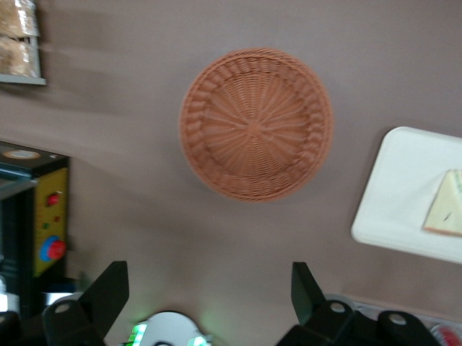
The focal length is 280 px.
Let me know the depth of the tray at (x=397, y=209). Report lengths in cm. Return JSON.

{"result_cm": 61.6}

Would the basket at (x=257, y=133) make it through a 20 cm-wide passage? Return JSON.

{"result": false}

